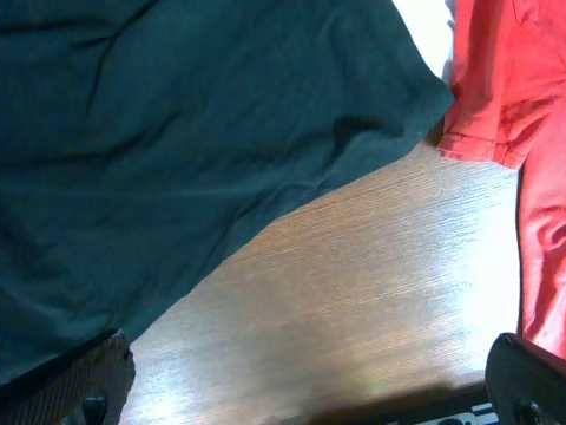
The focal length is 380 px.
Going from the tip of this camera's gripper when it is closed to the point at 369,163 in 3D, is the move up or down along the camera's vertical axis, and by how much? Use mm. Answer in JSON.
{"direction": "up", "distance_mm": 78}

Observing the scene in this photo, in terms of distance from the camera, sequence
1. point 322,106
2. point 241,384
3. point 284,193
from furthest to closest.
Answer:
point 241,384
point 284,193
point 322,106

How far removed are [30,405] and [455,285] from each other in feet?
1.196

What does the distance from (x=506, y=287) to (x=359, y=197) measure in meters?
0.169

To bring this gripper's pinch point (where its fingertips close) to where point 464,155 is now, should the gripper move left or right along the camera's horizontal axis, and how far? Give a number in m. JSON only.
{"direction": "right", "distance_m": 0.137}

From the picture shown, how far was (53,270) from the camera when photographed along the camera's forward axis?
0.413 metres

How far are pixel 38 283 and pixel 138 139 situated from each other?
0.195m

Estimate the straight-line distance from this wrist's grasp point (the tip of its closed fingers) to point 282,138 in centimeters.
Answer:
26.8

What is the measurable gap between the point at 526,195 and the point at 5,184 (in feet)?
1.617

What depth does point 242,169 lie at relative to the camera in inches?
13.94

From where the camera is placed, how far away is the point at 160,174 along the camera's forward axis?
1.205 feet

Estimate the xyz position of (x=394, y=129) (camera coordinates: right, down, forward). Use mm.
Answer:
(95, -71, 321)

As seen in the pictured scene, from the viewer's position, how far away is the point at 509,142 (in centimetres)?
30.6

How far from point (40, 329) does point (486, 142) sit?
477 millimetres

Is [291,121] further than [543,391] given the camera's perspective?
Yes

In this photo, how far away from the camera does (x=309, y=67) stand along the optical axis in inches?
12.70

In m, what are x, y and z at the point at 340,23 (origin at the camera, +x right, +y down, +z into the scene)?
(0.047, -0.155, 0.308)

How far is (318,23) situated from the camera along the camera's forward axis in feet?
1.020

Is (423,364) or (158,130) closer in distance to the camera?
(158,130)

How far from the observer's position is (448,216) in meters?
0.343

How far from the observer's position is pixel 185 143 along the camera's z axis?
356 millimetres

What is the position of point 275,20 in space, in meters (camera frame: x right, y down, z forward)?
(-0.006, -0.159, 0.316)

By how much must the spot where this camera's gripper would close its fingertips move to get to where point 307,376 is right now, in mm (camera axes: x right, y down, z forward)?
(21, 144, 321)

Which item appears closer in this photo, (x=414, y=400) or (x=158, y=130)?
(x=158, y=130)

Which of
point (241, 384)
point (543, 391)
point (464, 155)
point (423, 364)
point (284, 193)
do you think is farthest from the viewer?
point (241, 384)

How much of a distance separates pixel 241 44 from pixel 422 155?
18.3 cm

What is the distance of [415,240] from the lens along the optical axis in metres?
0.354
